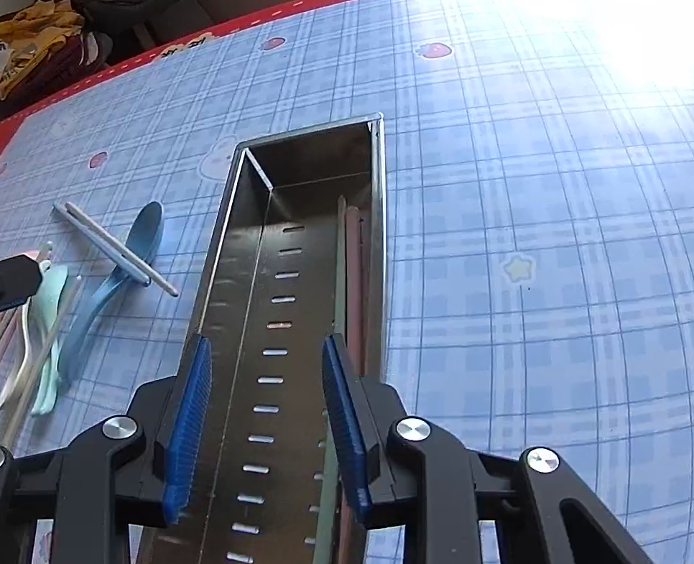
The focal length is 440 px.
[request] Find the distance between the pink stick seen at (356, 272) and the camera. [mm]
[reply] 240 mm
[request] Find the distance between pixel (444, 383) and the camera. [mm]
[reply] 203 mm
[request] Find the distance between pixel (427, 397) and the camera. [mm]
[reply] 202 mm
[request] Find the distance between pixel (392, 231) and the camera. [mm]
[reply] 254 mm
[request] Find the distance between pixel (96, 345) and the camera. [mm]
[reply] 273 mm
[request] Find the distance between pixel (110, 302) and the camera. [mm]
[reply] 290 mm
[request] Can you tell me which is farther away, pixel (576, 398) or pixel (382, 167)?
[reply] Pixel (382, 167)
